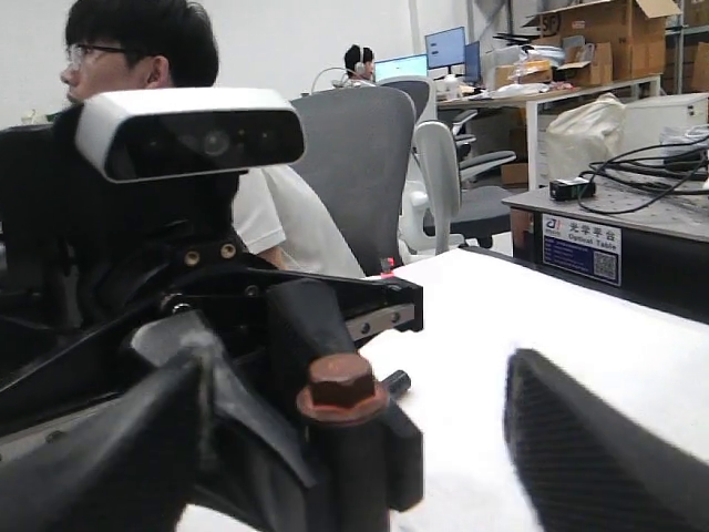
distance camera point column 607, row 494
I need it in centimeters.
Roughly 7.9 cm.
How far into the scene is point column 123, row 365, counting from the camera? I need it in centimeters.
About 15.4 cm from the camera.
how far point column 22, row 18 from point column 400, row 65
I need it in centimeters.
Roughly 268.9 cm.
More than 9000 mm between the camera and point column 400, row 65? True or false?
False.
